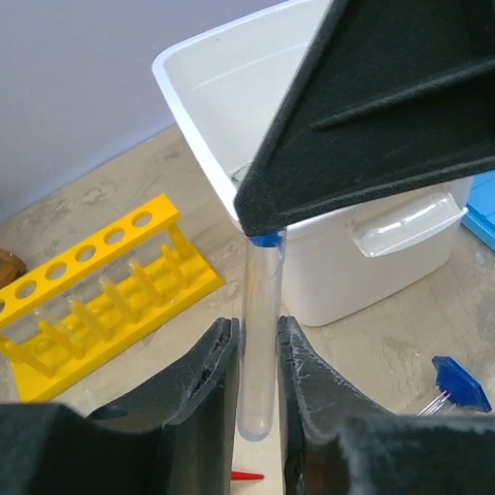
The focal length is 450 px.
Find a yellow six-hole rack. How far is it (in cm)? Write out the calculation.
Position in the image: (76, 340)
Edges: (5, 356), (185, 239)
Apparent size = √((185 - 5)² + (356 - 239)²) = 215 px
Real size ≈ 21.0 cm
Distance = focal length · real size / apparent size = 450 · 21.0 / 215 = 44.0 cm
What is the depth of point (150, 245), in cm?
55.4
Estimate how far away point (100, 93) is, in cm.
65.2
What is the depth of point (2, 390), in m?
0.460
